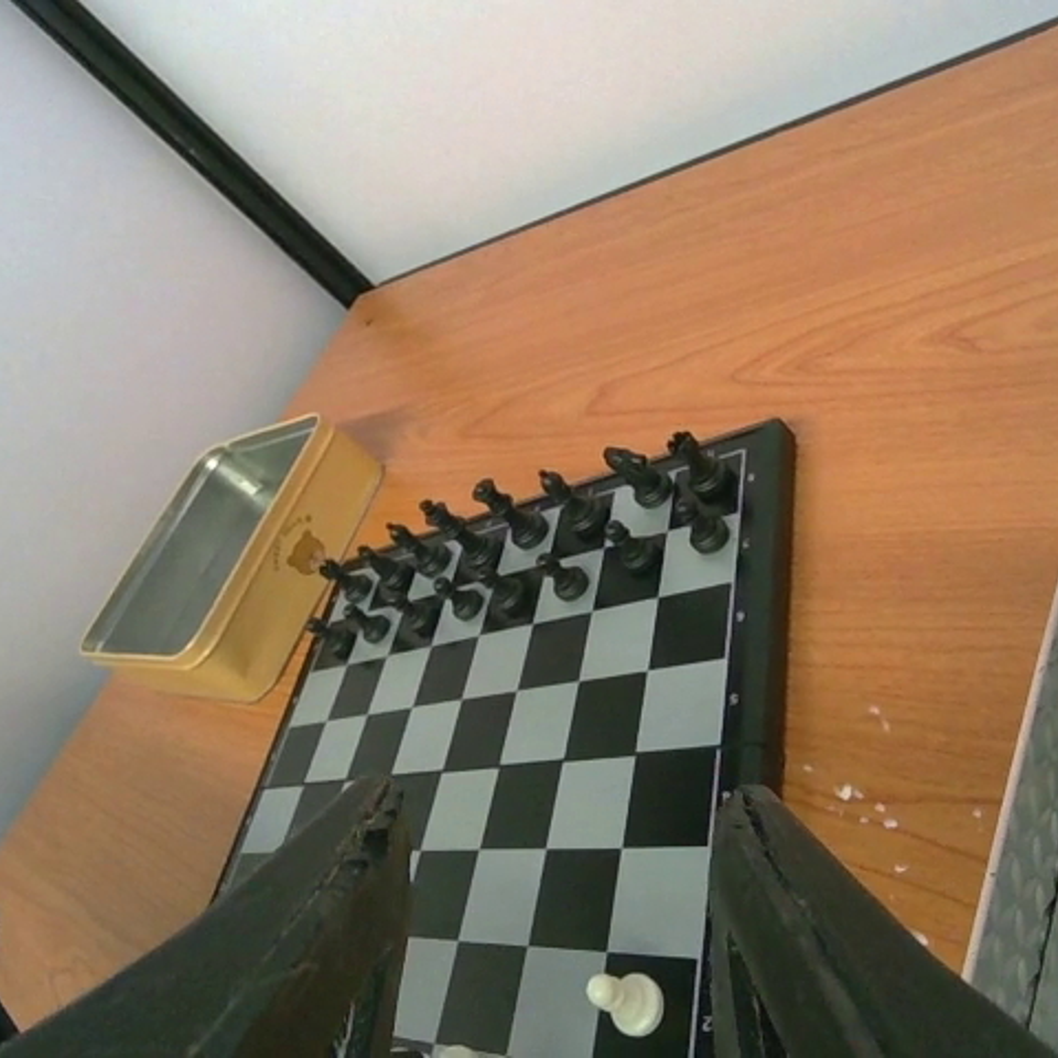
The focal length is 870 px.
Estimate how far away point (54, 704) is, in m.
0.699
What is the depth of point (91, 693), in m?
0.720
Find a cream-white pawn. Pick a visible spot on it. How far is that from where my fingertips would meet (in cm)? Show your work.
Where the fingertips would meet: pixel (569, 818), depth ~ 9.6 cm
Cream-white pawn: pixel (633, 1001), depth ~ 23.8 cm
Ahead = object depth - fingertip depth = 23.8 - 9.6 = 14.2 cm
Right of the fingertips ~ 2.0 cm
Down from the fingertips ~ 10.0 cm
Distance = sqrt(ahead**2 + right**2 + down**2) = sqrt(14.2**2 + 2.0**2 + 10.0**2) = 17.5 cm
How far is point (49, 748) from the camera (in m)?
0.697
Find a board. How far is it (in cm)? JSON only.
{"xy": [560, 739], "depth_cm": 32.2}
